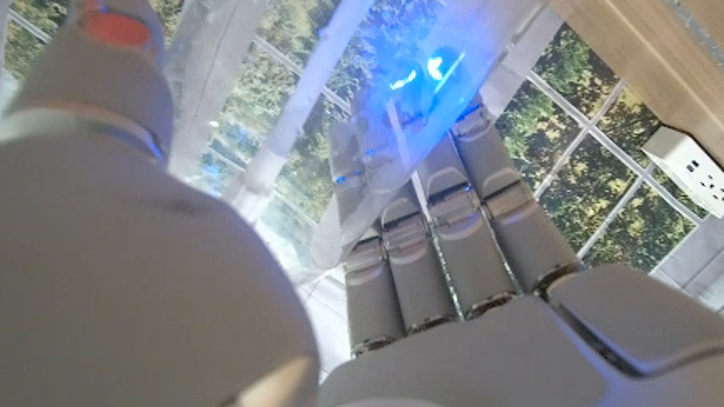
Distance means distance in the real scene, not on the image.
### How far from point (719, 222) is point (509, 115)?
Roughly 16.2in in a straight line.

### Give me the range from the camera to point (599, 82).
Maybe 21.5in.

### How far back from the lens is point (646, 154)?
Maybe 21.8in.

### Q: distance between point (521, 137) and point (599, 82)?
Approximately 5.5in.

### Is point (509, 115) less than 9in out from the lens? (Y/N)
N.

